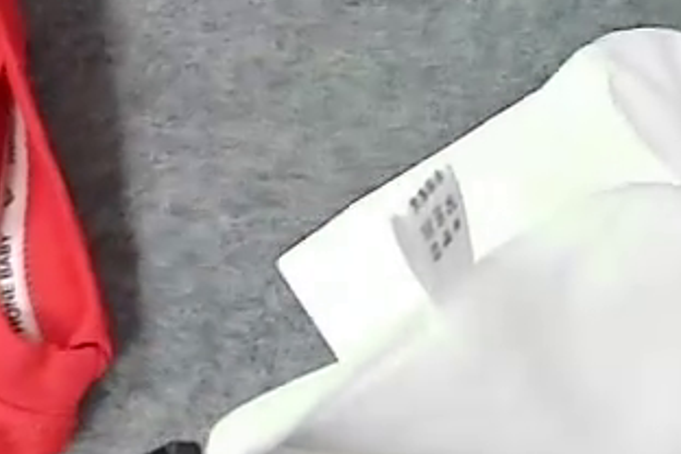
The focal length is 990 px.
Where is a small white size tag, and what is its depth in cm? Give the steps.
Position in the image: (9, 223)
Endpoints: (4, 145), (17, 333)
Size in pixels = sqrt((17 - 4)^2 + (333 - 145)^2) = 188 px
Real size: about 5.0 cm
Distance = focal length * real size / size in pixels = 990 * 5.0 / 188 = 26.3 cm
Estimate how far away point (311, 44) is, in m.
0.271
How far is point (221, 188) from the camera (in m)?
0.273
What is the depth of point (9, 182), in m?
0.263
